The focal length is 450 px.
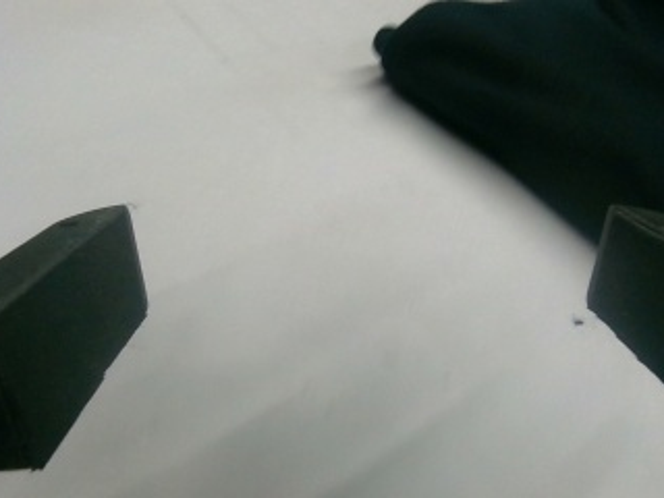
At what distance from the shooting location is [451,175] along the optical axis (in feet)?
0.623

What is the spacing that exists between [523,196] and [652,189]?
0.054m

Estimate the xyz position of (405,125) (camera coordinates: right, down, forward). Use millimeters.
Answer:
(34, -57, 209)

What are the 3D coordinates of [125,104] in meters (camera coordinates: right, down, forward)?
(-0.091, -0.064, 0.201)

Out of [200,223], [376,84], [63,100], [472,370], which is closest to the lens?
[472,370]

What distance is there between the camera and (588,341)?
145 mm

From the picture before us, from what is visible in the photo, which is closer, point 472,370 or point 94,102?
point 472,370

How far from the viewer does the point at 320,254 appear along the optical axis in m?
0.155

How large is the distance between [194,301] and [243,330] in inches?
0.70

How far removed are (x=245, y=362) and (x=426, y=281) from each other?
0.215ft

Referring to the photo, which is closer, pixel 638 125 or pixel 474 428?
pixel 474 428

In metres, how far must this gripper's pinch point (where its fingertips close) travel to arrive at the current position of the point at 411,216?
0.068

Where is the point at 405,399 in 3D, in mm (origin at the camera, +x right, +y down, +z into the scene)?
(21, 42, 125)

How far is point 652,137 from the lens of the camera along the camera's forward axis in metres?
0.206

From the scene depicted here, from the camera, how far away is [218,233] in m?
0.155

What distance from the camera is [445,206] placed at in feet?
0.584

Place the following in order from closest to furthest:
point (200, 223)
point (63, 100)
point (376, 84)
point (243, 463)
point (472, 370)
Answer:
point (243, 463), point (472, 370), point (200, 223), point (63, 100), point (376, 84)

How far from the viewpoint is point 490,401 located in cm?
12.8

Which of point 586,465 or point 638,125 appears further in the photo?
point 638,125

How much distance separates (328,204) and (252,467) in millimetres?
94

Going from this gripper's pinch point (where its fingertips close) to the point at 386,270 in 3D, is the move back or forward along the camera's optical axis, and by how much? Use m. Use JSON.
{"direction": "forward", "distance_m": 0.046}

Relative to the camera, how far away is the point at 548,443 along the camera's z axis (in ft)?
0.401

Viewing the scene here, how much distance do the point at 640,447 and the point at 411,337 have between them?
0.071 meters

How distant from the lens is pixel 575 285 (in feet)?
0.530

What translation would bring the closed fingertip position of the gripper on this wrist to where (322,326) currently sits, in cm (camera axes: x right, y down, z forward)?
(-1.1, 2.8, 2.9)

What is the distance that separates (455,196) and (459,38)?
86 millimetres

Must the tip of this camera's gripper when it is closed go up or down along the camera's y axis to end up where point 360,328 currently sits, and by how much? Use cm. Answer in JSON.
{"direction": "down", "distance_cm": 2.9}
